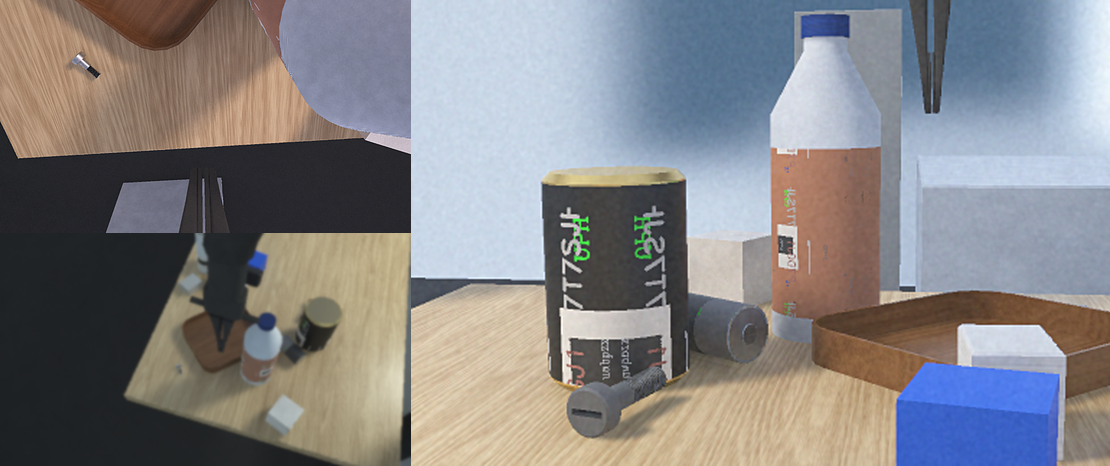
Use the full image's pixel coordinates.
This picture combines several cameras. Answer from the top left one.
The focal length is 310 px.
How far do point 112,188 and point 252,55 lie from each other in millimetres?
1304

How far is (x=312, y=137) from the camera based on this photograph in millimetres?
280

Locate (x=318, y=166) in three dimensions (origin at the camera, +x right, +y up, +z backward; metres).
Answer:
(0.480, -0.212, -1.329)

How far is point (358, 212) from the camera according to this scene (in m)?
1.466

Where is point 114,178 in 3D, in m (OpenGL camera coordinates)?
(-0.403, -0.273, -1.377)

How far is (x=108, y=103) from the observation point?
0.867ft

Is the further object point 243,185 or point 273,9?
point 243,185

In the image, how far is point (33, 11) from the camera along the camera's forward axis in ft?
0.744

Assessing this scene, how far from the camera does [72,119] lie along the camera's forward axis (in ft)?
0.896

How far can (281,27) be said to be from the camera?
112 millimetres

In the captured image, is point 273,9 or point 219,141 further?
point 219,141

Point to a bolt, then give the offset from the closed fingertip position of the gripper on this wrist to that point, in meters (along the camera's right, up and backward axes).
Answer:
(85, 64), offset (-0.091, 0.062, -0.113)

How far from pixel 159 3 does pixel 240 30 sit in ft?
0.205

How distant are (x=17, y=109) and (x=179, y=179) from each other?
1.141 m

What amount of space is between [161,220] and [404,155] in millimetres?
1028

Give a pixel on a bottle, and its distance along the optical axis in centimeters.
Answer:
(346,58), 8.1 centimeters

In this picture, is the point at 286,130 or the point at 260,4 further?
the point at 286,130

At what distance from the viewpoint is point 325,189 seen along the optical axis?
1.397 metres

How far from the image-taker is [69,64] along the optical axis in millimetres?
247
